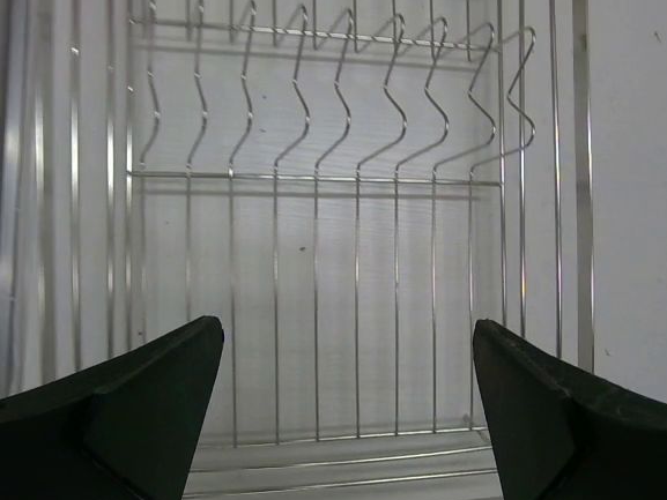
[INFO] the dish rack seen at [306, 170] approach-axis distance ahead of gripper: 8.2 in.
[INFO] the dish rack lateral displacement relative to the gripper: 1.5 in left.
